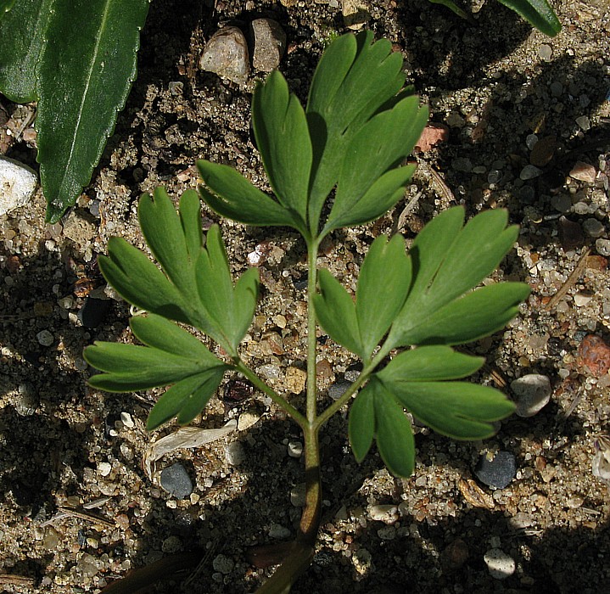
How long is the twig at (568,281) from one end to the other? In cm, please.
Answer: It comes to about 1.1 centimetres.
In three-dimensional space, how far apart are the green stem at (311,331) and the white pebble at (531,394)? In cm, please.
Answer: Around 3.5 centimetres.
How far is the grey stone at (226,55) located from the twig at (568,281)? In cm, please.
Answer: Best guess: 6.2 centimetres.
